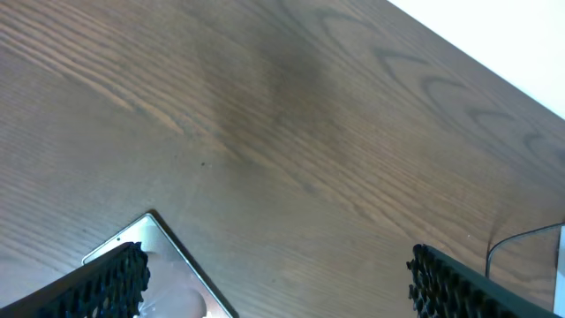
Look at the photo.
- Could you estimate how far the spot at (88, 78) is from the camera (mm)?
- around 316 mm
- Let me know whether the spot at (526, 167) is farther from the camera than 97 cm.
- nope
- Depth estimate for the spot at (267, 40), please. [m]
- around 0.392 m
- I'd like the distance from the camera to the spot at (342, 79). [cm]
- around 41.9 cm
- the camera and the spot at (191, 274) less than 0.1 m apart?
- nope
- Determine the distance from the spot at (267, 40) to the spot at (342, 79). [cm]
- around 12.2 cm
